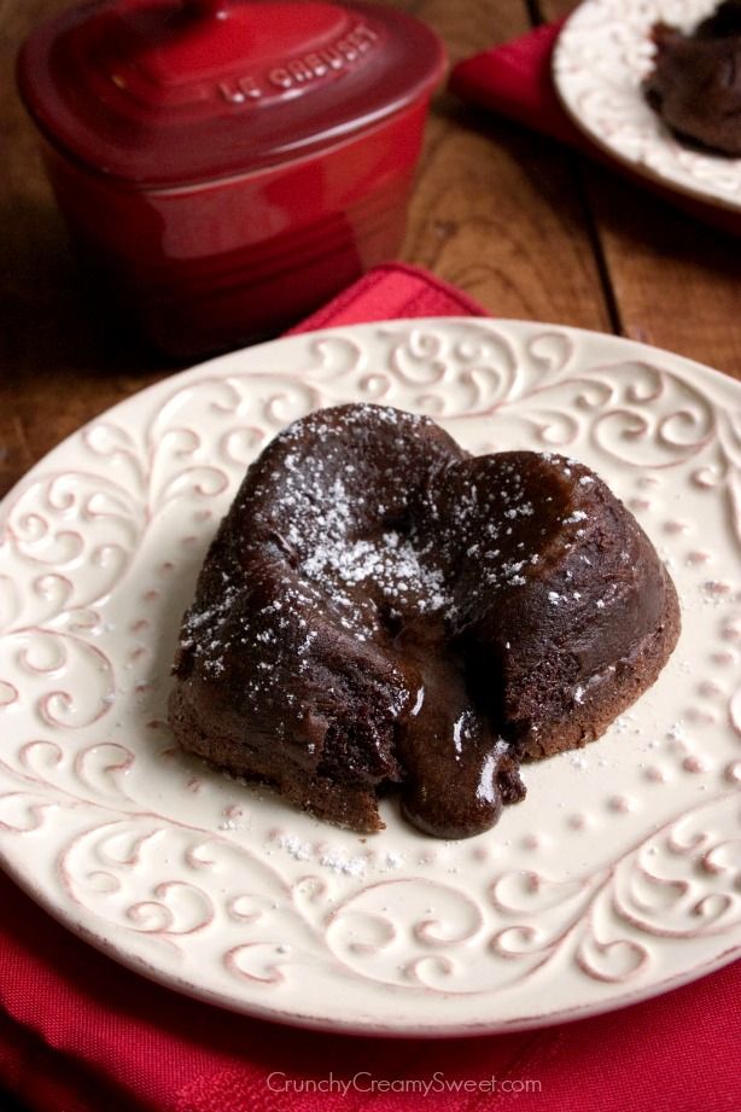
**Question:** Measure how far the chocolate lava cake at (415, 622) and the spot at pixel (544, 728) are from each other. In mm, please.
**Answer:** about 34 millimeters

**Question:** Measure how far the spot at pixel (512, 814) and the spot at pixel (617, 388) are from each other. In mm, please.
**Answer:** about 125 millimeters

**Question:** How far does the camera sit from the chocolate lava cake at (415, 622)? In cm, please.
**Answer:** about 39.6 centimeters

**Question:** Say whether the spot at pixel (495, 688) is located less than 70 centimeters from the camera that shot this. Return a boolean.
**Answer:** true

